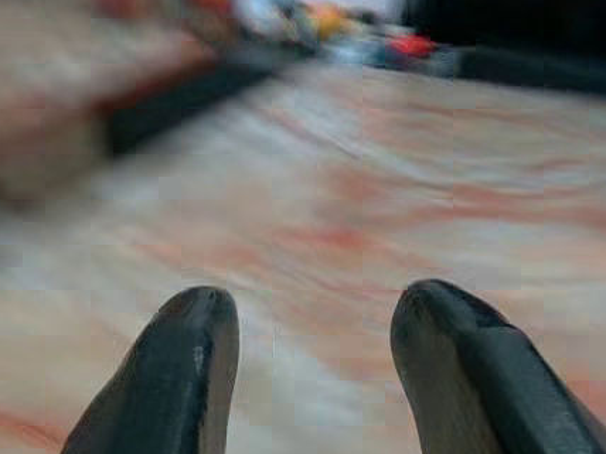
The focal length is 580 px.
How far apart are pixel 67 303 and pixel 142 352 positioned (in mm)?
243

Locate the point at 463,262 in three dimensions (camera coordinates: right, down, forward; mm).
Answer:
(105, 24, 381)

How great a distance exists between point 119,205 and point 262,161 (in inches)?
5.62

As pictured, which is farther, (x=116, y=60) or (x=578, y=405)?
(x=116, y=60)

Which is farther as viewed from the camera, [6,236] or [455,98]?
[455,98]

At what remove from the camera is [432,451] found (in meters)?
0.087

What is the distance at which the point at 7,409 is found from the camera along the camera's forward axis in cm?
22.3

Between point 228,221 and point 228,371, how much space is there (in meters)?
0.309

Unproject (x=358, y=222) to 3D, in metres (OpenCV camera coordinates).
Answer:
(0.039, -0.002, 0.414)

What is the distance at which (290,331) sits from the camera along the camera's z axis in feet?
0.956

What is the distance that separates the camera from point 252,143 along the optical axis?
54.2cm

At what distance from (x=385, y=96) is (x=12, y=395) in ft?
2.430

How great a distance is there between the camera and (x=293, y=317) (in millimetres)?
303

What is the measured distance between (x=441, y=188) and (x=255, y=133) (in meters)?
0.190

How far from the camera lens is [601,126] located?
2.992ft

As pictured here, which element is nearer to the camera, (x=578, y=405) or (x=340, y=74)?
(x=578, y=405)

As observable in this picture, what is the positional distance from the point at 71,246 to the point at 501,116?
0.717 meters

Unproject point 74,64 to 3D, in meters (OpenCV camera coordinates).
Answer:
(-0.320, -0.227, 0.811)

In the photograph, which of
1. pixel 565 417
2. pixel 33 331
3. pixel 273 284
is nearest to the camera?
pixel 565 417

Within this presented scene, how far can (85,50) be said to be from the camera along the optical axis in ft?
2.771

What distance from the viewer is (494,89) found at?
3.137ft

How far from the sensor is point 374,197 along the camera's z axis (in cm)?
45.8

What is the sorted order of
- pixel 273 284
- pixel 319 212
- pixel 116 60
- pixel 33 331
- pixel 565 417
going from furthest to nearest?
pixel 116 60
pixel 319 212
pixel 273 284
pixel 33 331
pixel 565 417
